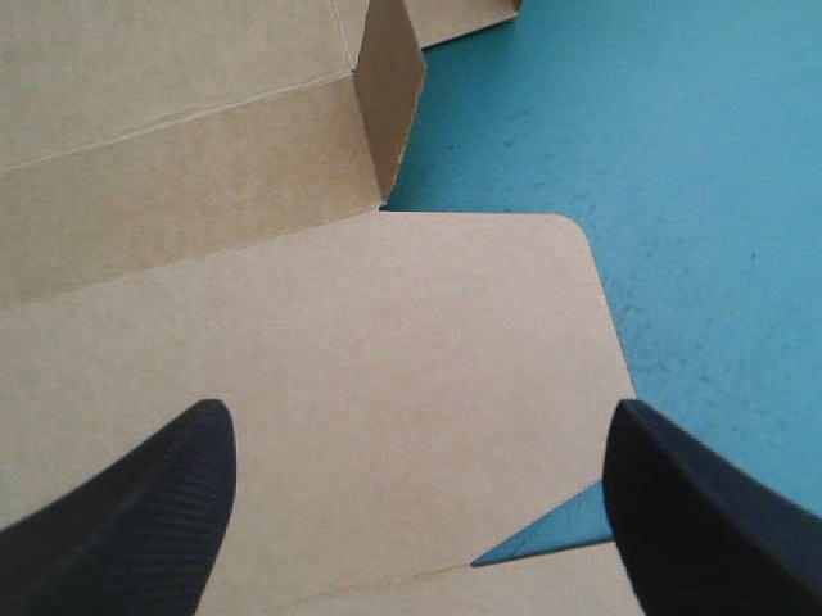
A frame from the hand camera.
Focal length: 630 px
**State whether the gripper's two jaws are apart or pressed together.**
The two jaws are apart.

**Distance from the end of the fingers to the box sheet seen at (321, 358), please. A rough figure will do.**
227 mm

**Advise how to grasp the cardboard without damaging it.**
Pinch a flap edge gently, without creasing it.

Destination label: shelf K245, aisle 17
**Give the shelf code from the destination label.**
K245

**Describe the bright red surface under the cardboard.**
The surface under the cardboard is not red; it is teal blue.

